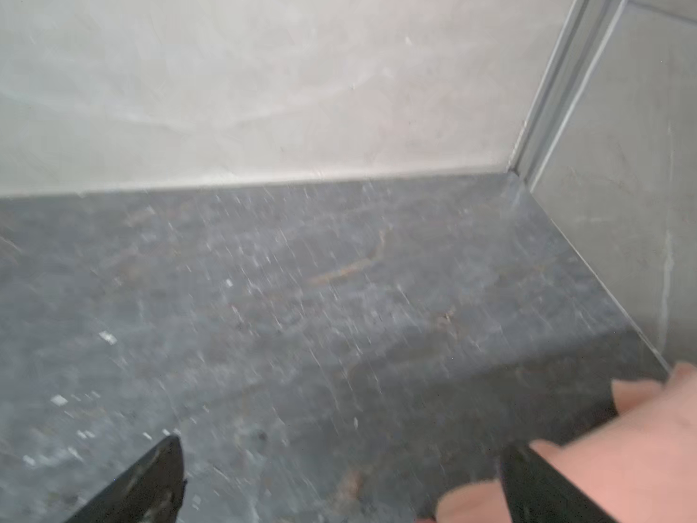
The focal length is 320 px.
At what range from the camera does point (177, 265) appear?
0.332m

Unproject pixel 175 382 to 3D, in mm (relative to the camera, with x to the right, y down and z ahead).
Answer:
(-138, 91, 251)

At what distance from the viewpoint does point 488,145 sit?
0.467 metres

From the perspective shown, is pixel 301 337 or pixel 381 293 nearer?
pixel 301 337

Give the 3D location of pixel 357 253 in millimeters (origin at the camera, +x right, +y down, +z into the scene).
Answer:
(9, -7, 347)

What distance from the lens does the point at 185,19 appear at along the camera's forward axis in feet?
1.086

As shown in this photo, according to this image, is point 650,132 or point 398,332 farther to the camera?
point 650,132

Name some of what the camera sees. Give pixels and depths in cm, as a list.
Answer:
- folded salmon-pink cloth t-shirt [672, 452]: 13.8 cm

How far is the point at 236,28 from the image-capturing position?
34.1 cm

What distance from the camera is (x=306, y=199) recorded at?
1.336 feet

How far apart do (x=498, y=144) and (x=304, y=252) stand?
0.326 metres

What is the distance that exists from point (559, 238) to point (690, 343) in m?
0.141

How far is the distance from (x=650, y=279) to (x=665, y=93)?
6.61 inches

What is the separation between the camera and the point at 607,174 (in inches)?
14.65

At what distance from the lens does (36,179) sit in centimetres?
42.2

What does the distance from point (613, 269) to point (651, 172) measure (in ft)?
0.338

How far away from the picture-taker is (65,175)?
0.424 m

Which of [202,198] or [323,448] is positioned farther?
[202,198]
